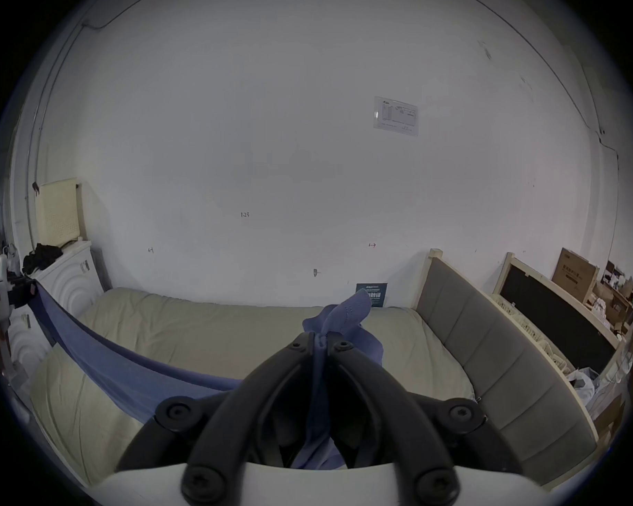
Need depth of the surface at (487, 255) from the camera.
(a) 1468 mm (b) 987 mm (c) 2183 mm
b
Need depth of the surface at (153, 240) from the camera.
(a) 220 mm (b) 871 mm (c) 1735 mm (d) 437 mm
b
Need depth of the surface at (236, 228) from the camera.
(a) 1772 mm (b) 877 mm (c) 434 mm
b
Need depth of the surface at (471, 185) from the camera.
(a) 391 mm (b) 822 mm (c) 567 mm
b
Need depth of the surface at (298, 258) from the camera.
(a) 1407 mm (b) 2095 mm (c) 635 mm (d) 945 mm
d
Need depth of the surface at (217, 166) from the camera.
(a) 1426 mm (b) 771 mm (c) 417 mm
b
